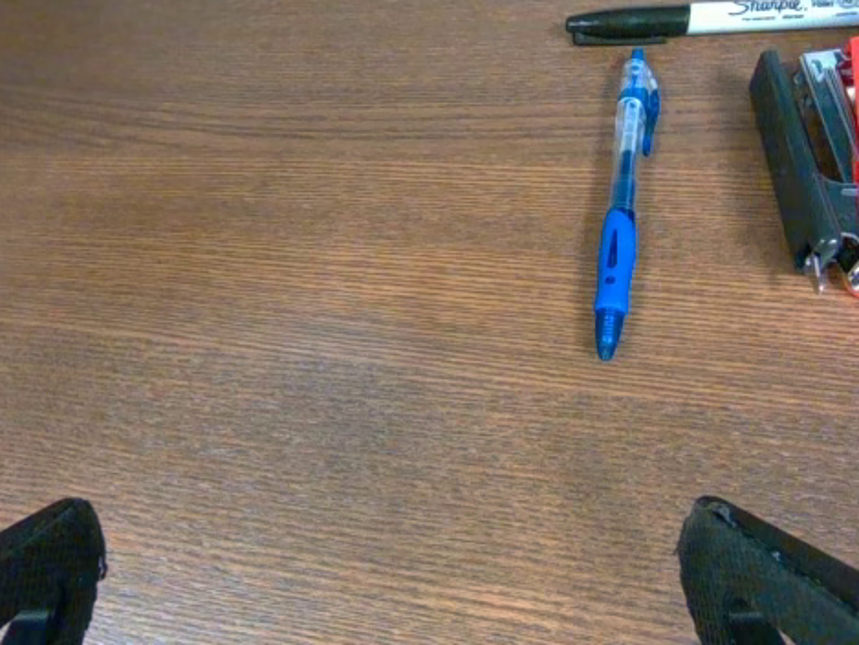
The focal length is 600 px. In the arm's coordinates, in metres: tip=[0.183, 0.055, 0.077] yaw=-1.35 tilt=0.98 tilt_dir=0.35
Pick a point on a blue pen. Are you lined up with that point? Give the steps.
Blue pen: at (640, 103)
Spot straight below the gripper: (455, 584)
Error right in the image ≈ 0.081 m
Error up in the image ≈ 0.171 m
Image right, in the arm's axes = (cos(yaw), sin(yaw)) = (cos(-1.35), sin(-1.35)) = (0.219, -0.976)
Image up, in the arm's axes = (-sin(yaw), cos(yaw)) = (0.976, 0.219)
Move = error right × image right + error up × image up = 0.081 × (0.219, -0.976) + 0.171 × (0.976, 0.219) = (0.185, -0.042) m
Goal = tip + move = (0.183, 0.055) + (0.185, -0.042) = (0.368, 0.013) m
Length of the move = √(0.185² + (-0.042)²) = 0.190 m
Lined up (within 0.02 m)? 0.190 ≥ 0.02, so no
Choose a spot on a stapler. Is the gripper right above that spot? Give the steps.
Stapler: at (826, 98)
Spot straight below the gripper: (455, 584)
Error right in the image ≈ 0.140 m
Error up in the image ≈ 0.153 m
Image right, in the arm's axes = (cos(yaw), sin(yaw)) = (cos(-1.35), sin(-1.35)) = (0.219, -0.976)
Image up, in the arm's axes = (-sin(yaw), cos(yaw)) = (0.976, 0.219)
Move = error right × image right + error up × image up = 0.140 × (0.219, -0.976) + 0.153 × (0.976, 0.219) = (0.180, -0.103) m
Goal = tip + move = (0.183, 0.055) + (0.180, -0.103) = (0.363, -0.048) m
Length of the move = √(0.180² + (-0.103)²) = 0.207 m
Lined up (within 0.02 m)? 0.207 ≥ 0.02, so no
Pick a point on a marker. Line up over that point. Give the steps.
Marker: at (647, 24)
Spot straight below the gripper: (455, 584)
Error right in the image ≈ 0.093 m
Error up in the image ≈ 0.218 m
Image right, in the arm's axes = (cos(yaw), sin(yaw)) = (cos(-1.35), sin(-1.35)) = (0.219, -0.976)
Image up, in the arm's axes = (-sin(yaw), cos(yaw)) = (0.976, 0.219)
Move = error right × image right + error up × image up = 0.093 × (0.219, -0.976) + 0.218 × (0.976, 0.219) = (0.233, -0.043) m
Goal = tip + move = (0.183, 0.055) + (0.233, -0.043) = (0.416, 0.012) m
Length of the move = √(0.233² + (-0.043)²) = 0.237 m
Lined up to begin with (within 0.02 m)? 0.237 ≥ 0.02, so no
